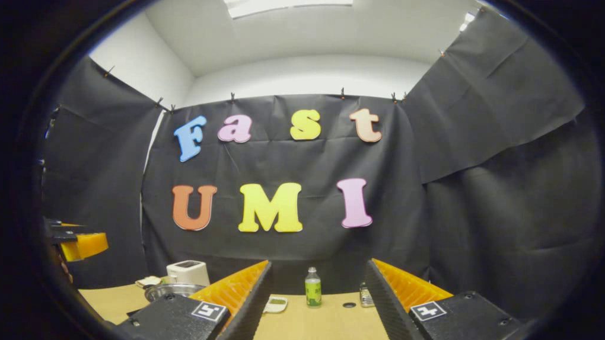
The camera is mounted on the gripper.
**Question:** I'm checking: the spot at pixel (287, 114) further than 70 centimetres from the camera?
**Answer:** Yes.

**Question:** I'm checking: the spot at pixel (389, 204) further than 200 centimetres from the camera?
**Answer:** No.

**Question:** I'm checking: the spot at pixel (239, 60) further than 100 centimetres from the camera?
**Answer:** Yes.

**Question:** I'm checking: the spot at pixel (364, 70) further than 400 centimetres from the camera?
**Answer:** No.

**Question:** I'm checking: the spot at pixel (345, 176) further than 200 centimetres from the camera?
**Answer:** No.

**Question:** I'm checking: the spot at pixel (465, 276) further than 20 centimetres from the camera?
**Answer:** Yes.

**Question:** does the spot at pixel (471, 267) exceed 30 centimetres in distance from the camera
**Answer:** Yes.

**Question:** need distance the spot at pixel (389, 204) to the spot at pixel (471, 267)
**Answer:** Around 61.2 centimetres.

